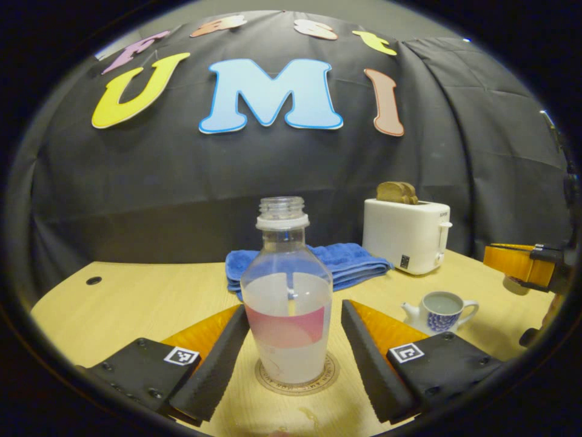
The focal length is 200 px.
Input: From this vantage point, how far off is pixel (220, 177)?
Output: 0.426m
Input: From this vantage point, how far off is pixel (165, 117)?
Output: 0.365m
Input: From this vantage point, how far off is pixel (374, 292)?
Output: 0.317m
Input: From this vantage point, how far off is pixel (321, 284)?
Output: 0.110m
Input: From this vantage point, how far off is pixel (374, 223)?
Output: 0.445m
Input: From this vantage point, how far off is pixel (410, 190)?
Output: 0.386m
